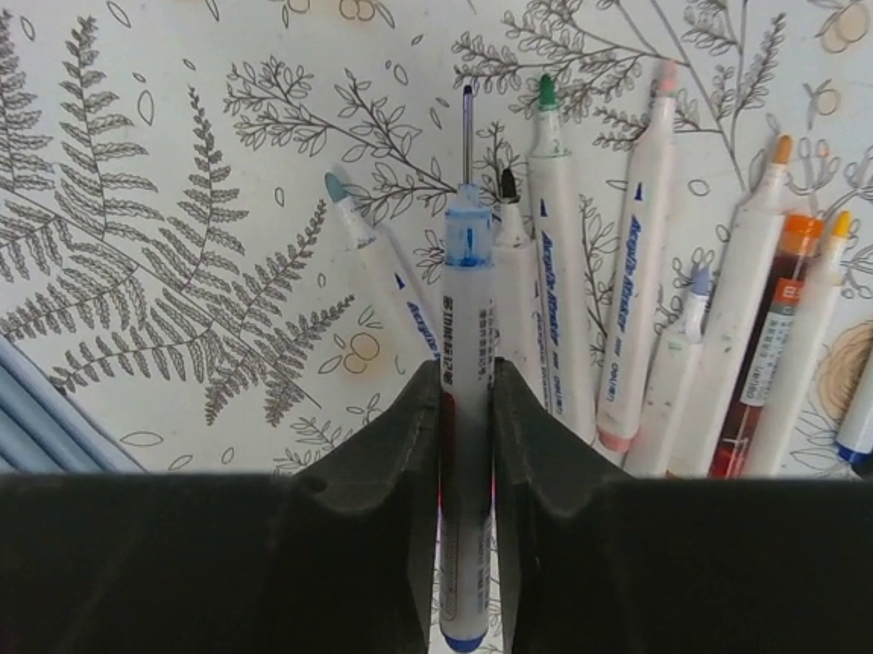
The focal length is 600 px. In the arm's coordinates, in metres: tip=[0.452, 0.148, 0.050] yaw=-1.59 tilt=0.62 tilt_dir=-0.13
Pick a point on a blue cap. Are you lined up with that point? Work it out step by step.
Blue cap: at (849, 455)
Where the gripper would land if lowered vertically: (468, 373)
Offset right in the image ≈ 0.125 m
Offset up in the image ≈ -0.043 m
Image right, in the arm's axes = (cos(yaw), sin(yaw)) = (cos(-1.59), sin(-1.59)) = (-0.019, -1.000)
Image up, in the arm's axes = (-sin(yaw), cos(yaw)) = (1.000, -0.019)
Move = offset right × image right + offset up × image up = 0.125 × (-0.019, -1.000) + (-0.043) × (1.000, -0.019) = (-0.045, -0.124) m
Target = tip + move = (0.452, 0.148) + (-0.045, -0.124) = (0.407, 0.024) m
Distance to move = √((-0.045)² + (-0.124)²) = 0.132 m
Lined up (within 0.02 m)? 0.132 ≥ 0.02, so no
